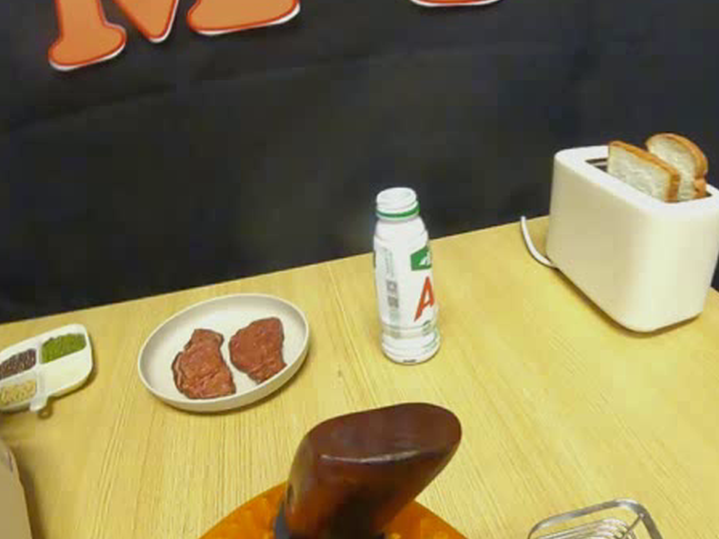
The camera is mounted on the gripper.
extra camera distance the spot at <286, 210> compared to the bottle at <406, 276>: 0.310 m.
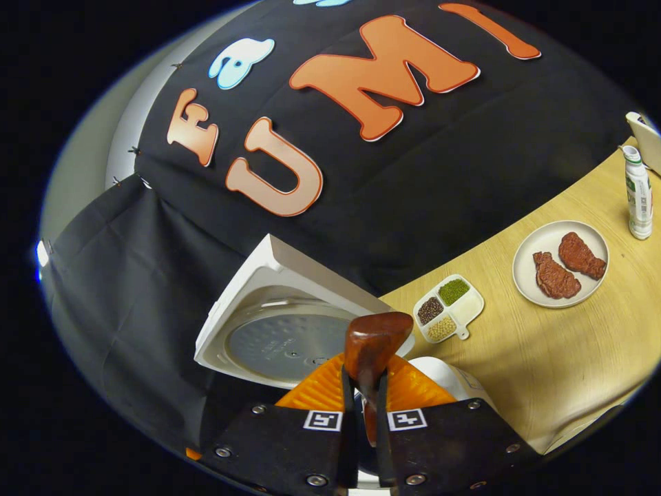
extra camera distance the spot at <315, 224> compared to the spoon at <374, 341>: 0.587 m.
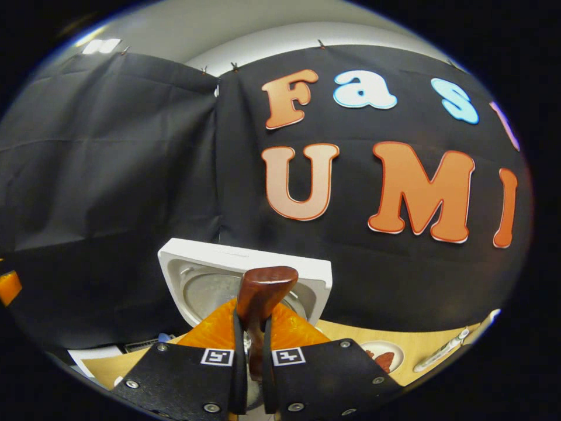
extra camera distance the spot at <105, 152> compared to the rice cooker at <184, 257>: 0.306 m.
